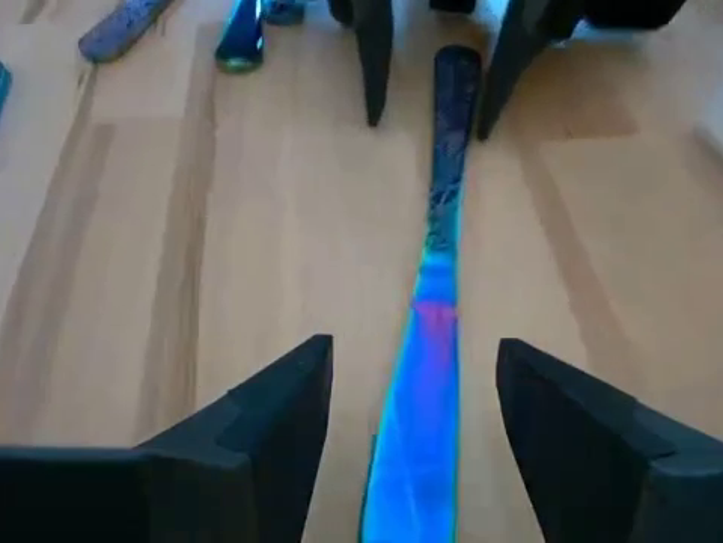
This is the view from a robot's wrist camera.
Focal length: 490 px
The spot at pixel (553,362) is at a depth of 0.087 metres.
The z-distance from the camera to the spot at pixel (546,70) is 0.215 metres.
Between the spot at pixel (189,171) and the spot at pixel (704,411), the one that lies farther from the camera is the spot at pixel (189,171).
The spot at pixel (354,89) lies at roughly 0.210 metres from the camera.
